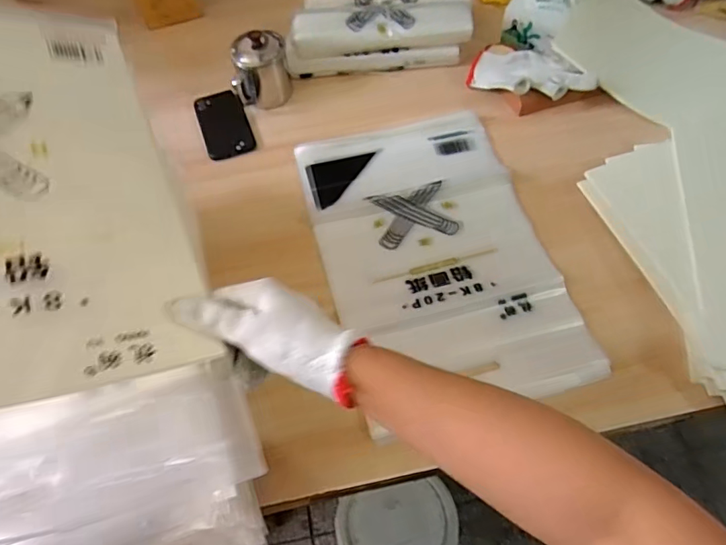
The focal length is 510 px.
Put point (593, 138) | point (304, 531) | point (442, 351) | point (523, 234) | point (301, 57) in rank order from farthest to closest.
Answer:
point (304, 531), point (301, 57), point (593, 138), point (523, 234), point (442, 351)

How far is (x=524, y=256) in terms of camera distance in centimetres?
65.8

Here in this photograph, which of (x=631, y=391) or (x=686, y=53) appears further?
(x=686, y=53)

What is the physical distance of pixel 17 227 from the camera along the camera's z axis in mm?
353

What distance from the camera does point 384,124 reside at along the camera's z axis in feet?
2.703

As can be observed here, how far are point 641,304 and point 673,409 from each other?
12.8 centimetres

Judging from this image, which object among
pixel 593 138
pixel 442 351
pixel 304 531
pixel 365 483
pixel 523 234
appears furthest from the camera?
pixel 304 531

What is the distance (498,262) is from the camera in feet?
2.155

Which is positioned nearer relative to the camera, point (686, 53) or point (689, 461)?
point (686, 53)

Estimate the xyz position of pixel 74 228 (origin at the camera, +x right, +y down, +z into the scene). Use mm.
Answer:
(-211, -32, 369)

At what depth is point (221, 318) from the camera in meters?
0.356

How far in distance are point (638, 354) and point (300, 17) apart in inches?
27.45

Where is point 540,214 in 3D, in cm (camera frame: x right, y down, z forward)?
(25.8, -8.3, 73.6)

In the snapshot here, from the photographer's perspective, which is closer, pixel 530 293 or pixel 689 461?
pixel 530 293

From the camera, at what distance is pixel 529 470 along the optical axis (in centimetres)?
30.2

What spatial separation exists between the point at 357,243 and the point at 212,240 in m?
0.195

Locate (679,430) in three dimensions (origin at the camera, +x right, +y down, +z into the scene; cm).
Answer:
(80.0, 39.8, 128.0)

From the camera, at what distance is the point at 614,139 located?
748 millimetres

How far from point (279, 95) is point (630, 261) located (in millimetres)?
587

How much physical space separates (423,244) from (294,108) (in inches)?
13.62

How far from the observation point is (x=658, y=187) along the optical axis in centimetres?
65.8

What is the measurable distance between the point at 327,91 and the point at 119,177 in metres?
0.523

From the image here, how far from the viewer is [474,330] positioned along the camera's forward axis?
622 millimetres
